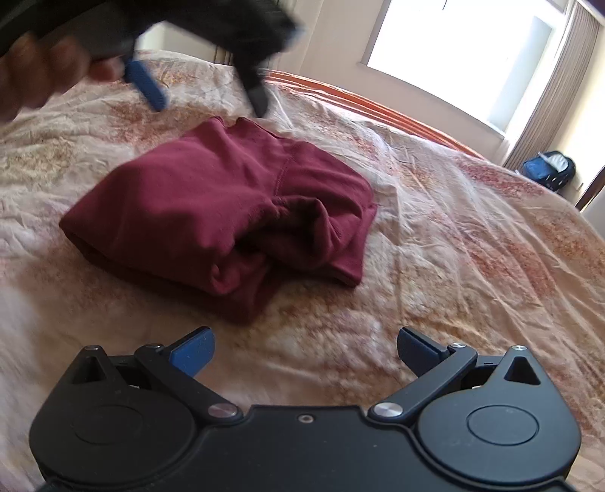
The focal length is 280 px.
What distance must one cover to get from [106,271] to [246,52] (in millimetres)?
187

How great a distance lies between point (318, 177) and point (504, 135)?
9.230ft

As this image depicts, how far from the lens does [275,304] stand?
20.5cm

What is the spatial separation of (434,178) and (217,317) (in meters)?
0.485

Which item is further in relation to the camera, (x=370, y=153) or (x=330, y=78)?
(x=330, y=78)

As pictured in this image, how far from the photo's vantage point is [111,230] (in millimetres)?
174

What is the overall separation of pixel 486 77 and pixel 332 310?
3.136 m

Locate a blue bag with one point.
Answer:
(548,168)

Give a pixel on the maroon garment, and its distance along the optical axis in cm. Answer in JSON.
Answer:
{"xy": [211, 201], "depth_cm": 19.1}

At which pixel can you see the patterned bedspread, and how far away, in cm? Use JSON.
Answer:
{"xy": [453, 273], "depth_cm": 29.2}

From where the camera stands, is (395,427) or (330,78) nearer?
(395,427)

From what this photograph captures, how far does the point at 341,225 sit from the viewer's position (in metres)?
0.236

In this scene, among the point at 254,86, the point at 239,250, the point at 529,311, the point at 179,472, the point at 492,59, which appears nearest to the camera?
the point at 179,472

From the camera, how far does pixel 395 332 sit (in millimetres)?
218

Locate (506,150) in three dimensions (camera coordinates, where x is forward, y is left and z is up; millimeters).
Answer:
(1987, -1844, 1018)

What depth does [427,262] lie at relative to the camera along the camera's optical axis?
0.293 metres

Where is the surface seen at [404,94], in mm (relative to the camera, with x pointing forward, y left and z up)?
(2107, -877, 1495)

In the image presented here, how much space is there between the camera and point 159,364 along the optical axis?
0.074 meters

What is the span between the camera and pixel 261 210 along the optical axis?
202 millimetres

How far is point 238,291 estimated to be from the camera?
188 mm

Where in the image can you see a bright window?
[466,56]
